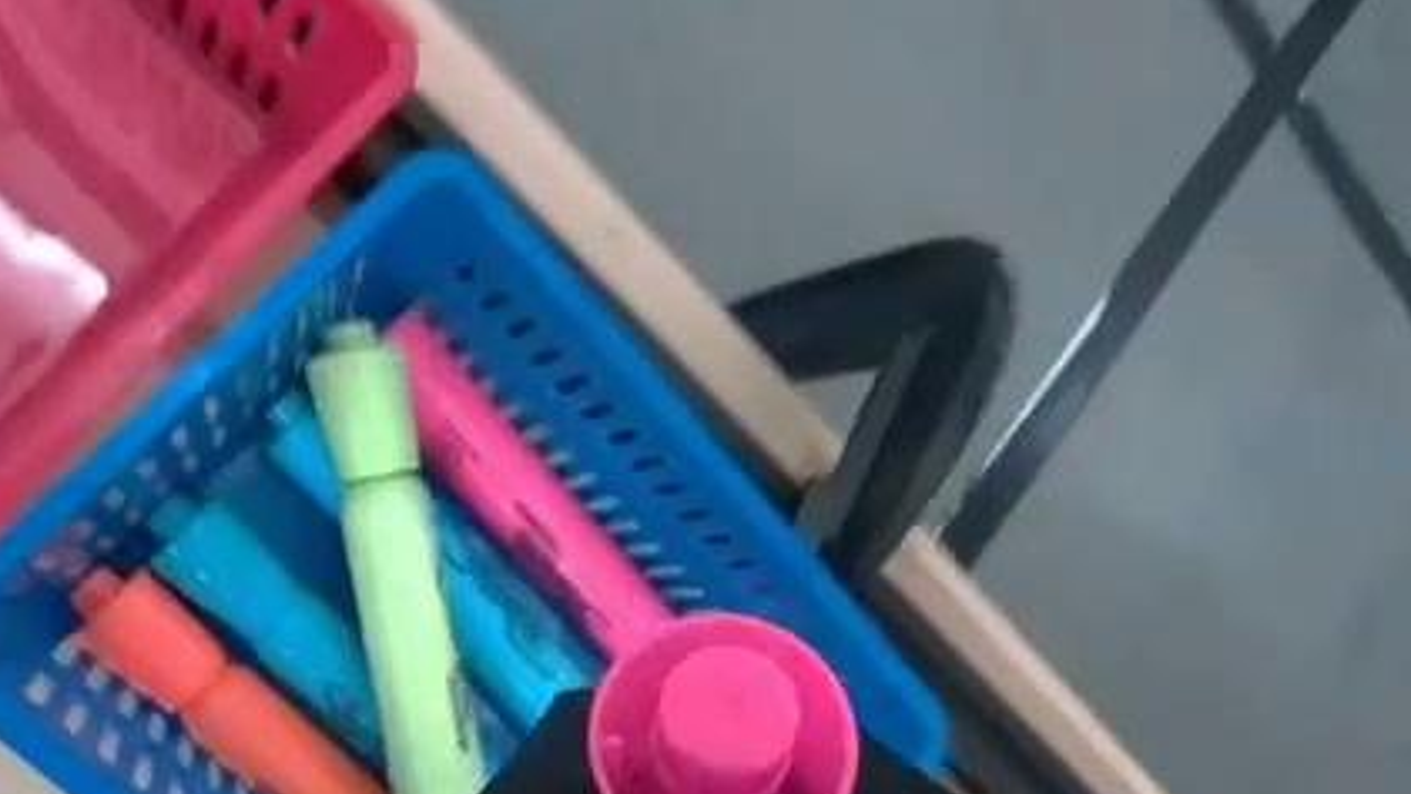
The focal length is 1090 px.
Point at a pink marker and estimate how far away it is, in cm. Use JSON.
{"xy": [487, 467], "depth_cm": 21.9}
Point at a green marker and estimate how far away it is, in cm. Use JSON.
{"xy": [360, 376], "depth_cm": 19.2}
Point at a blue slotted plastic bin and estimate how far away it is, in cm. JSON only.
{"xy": [434, 242], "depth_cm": 18.9}
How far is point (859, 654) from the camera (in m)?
0.216
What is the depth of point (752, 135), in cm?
124.7
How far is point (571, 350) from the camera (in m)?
0.194
